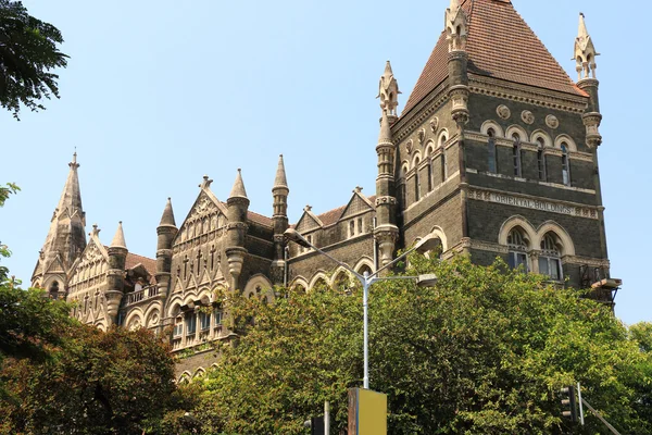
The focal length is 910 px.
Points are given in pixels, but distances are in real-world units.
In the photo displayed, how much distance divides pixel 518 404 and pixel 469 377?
5.44 feet

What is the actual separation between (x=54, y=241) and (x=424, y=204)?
1170 inches

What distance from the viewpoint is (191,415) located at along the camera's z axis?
3170 cm

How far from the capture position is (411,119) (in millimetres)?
42750

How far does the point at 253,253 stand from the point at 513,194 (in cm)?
1387

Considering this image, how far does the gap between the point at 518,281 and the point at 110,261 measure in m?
28.8

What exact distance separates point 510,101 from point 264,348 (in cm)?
1711

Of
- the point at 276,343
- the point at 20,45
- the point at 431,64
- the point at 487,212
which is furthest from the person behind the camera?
the point at 431,64

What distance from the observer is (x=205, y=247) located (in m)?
46.8

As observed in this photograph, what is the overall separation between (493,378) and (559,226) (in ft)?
41.5

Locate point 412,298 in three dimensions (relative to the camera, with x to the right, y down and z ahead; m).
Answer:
(2.63, 2.46, 27.77)

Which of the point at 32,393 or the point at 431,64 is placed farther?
the point at 431,64

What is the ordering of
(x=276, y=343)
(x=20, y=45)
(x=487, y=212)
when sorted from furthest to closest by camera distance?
(x=487, y=212), (x=276, y=343), (x=20, y=45)

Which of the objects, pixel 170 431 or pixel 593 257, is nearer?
pixel 170 431

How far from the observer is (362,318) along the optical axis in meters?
28.1

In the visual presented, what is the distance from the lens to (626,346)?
99.7 ft

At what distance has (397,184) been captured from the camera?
42.7 m

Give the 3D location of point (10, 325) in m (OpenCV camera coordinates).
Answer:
(-6.58, 2.25, 19.03)

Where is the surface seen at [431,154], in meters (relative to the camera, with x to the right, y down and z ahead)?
(4.69, -2.76, 40.38)

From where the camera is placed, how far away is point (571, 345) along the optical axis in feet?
91.1

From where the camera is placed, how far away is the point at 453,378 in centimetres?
2669

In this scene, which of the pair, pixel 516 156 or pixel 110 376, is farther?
pixel 516 156

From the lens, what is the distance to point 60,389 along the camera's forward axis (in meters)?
32.8
